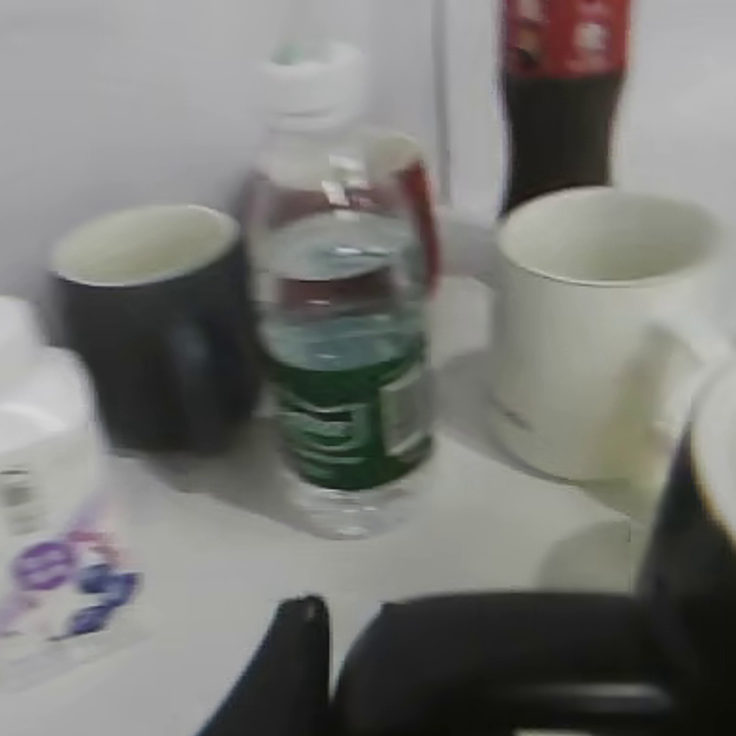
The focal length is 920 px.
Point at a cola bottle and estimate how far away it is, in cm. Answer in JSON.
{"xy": [565, 46], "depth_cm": 41.3}
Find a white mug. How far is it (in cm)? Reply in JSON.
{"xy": [607, 343], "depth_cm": 32.4}
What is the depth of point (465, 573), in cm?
33.0
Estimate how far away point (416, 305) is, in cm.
31.0
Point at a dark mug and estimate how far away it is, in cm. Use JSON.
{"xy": [202, 343], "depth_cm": 35.5}
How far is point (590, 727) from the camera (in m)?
0.080
